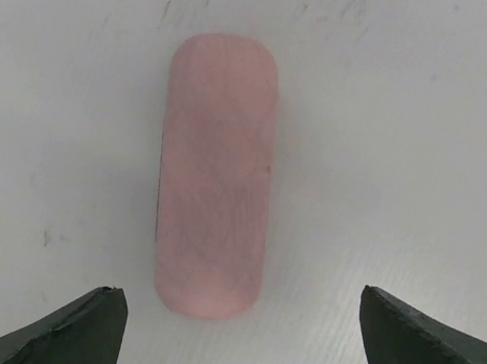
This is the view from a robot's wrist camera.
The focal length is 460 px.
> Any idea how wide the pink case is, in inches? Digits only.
2.4
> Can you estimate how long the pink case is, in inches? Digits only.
6.3
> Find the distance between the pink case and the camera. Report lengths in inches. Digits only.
9.6
